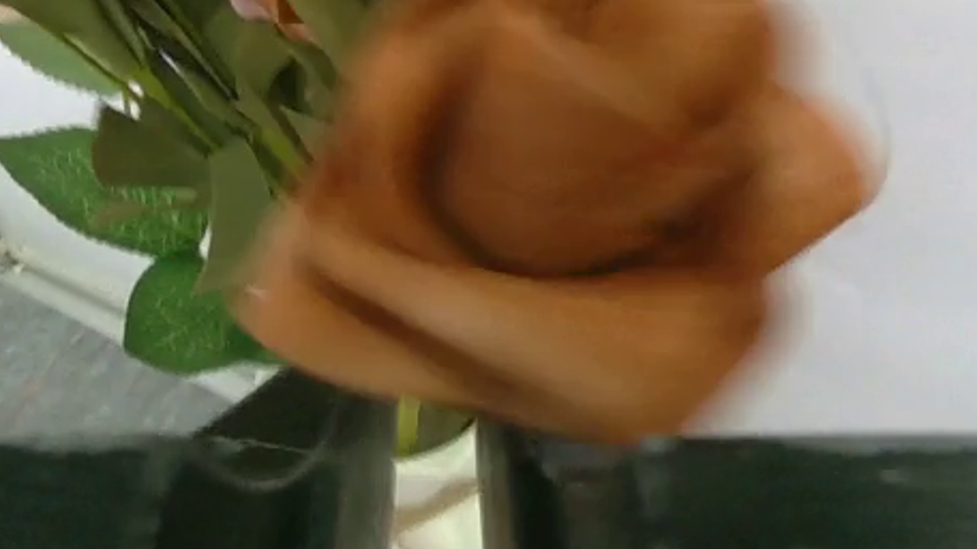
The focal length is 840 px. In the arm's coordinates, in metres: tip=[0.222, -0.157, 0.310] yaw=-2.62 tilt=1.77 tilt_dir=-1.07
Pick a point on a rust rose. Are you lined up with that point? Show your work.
Rust rose: at (570, 168)
Going straight down, the gripper lands at: (435, 288)
Offset right in the image ≈ 0.021 m
Offset up in the image ≈ -0.038 m (as if seen from straight overhead; perspective puts the point's pixel above the landing spot)
Image right, in the arm's axes = (cos(yaw), sin(yaw)) = (cos(-2.62), sin(-2.62)) = (-0.867, -0.498)
Image up, in the arm's axes = (-sin(yaw), cos(yaw)) = (0.498, -0.867)
Move = offset right × image right + offset up × image up = 0.021 × (-0.867, -0.498) + (-0.038) × (0.498, -0.867) = (-0.037, 0.022) m
New position = tip + move = (0.222, -0.157) + (-0.037, 0.022) = (0.185, -0.135) m
Length of the move = √((-0.037)² + 0.022²) = 0.043 m
Lined up (within 0.02 m)? 0.043 ≥ 0.02, so no
